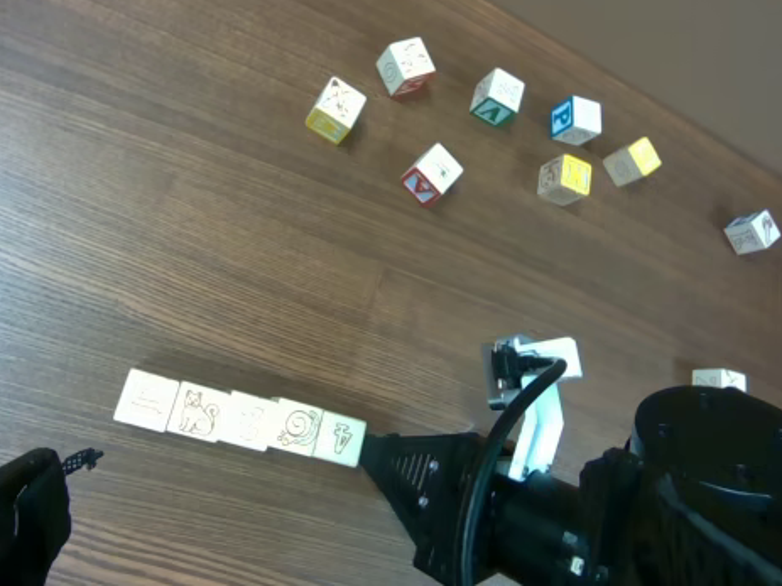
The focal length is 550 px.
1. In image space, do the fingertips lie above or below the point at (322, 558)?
above
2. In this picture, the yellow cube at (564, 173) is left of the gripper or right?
right
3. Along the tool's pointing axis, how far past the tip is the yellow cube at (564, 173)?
0.376 m
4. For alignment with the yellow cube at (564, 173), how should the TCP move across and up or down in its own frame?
right by 0.189 m, then down by 0.045 m
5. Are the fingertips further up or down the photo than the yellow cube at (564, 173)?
down
